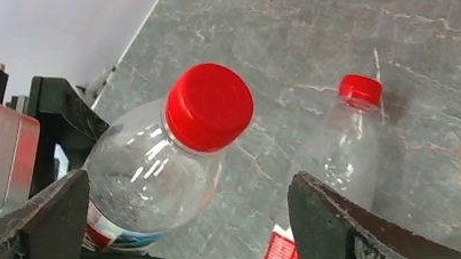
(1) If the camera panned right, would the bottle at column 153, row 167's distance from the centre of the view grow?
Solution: yes
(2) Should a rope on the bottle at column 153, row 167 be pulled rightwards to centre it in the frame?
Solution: yes
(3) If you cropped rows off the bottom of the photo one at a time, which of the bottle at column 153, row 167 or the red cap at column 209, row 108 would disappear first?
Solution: the bottle
